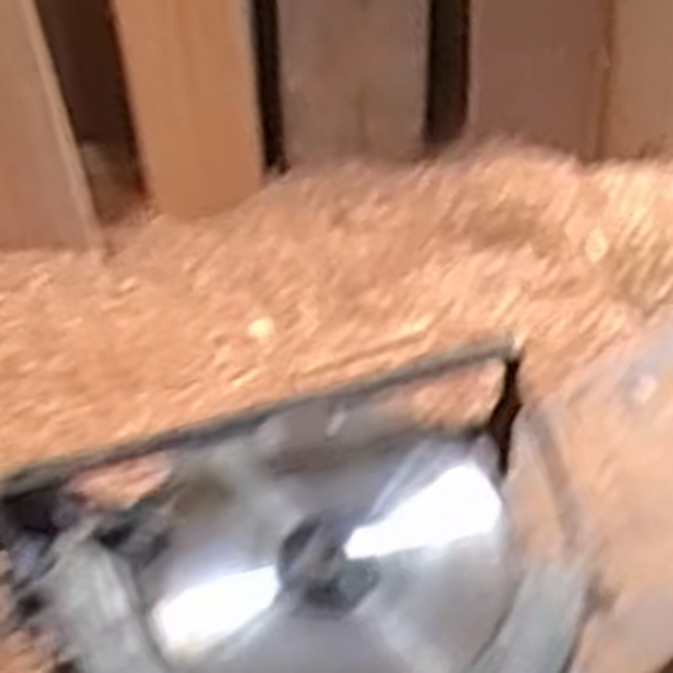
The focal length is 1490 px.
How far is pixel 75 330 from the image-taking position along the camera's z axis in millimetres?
1151

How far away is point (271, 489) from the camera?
0.65m

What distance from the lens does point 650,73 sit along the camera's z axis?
143.5cm

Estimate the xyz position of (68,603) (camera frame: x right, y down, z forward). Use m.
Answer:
(-0.109, 0.109, 0.616)

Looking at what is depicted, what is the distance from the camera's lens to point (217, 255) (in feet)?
4.21

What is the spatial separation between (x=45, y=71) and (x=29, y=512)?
666 mm

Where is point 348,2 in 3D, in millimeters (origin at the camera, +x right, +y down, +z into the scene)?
(12, -286, 1327)

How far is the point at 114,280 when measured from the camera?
1.22 m

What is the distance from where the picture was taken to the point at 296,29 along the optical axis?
1334mm

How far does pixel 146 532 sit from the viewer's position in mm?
645

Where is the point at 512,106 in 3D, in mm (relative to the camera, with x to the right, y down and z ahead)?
(174, -225, 1485)

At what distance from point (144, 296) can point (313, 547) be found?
1.995 feet

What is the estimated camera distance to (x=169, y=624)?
59.5 cm

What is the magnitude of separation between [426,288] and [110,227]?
27.2cm

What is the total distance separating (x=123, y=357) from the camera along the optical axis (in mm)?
1165
